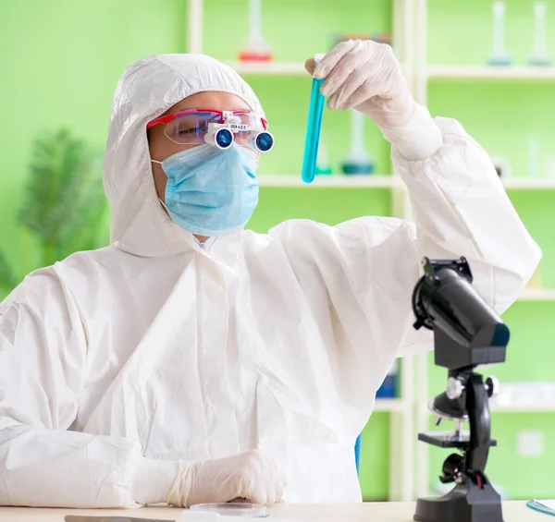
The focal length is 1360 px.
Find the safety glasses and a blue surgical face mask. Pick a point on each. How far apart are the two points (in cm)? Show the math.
Safety glasses: at (216, 128), depth ≈ 182.9 cm
Blue surgical face mask: at (211, 188), depth ≈ 185.2 cm
Gap in the image plane ≈ 8.0 cm
Depth gap = 185.2 − 182.9 = 2.3 cm
Straight-line distance = √(gap in the image plane² + depth gap²) = √(8.0² + 2.3²) = 8.3 cm
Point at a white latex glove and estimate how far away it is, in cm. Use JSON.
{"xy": [377, 94], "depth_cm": 170.1}
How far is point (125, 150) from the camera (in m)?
1.932
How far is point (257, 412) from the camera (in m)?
1.778
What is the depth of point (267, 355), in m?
1.834
